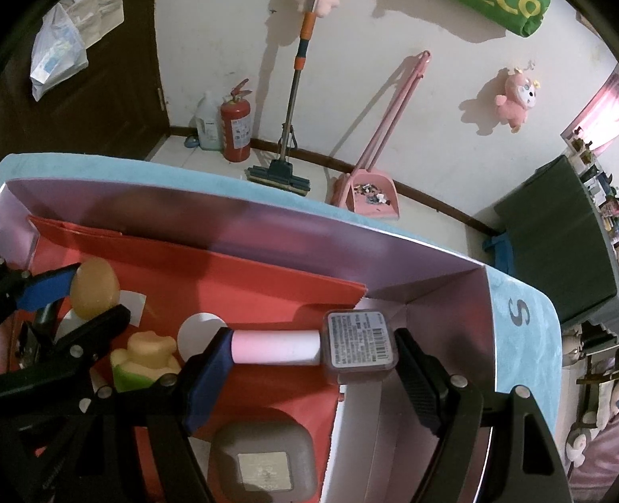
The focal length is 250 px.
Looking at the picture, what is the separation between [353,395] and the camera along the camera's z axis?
11.9 centimetres

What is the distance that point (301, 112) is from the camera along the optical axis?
907 millimetres

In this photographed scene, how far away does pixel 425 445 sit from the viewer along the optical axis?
0.086 meters

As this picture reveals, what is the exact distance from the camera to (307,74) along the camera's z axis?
0.746 meters

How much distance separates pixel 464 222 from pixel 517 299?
124.8 centimetres

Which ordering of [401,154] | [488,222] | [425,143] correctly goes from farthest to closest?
[488,222] > [401,154] > [425,143]

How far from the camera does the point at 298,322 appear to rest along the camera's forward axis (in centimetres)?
12.5

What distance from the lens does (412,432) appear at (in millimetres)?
100

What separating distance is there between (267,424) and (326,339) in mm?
50

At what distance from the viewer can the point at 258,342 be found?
10.4 cm

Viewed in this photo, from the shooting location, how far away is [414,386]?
79 millimetres

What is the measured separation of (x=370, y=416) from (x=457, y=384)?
7.3 centimetres

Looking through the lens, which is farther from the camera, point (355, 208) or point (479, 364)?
point (355, 208)

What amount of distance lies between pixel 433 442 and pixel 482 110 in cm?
104.3

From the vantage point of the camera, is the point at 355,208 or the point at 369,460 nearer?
the point at 369,460

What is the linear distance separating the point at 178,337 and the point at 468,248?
1375mm

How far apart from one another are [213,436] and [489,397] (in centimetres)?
12.1

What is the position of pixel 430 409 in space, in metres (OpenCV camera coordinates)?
(0.041, 0.053, 0.063)

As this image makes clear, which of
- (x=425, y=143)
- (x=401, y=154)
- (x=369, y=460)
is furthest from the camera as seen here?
(x=401, y=154)

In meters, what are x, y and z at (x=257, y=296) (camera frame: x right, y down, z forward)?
(-0.028, 0.024, 0.127)

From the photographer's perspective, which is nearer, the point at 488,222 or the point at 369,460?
the point at 369,460

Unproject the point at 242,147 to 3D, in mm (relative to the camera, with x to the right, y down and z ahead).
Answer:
(-300, -470, 1005)

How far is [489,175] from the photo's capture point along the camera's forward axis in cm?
88.8
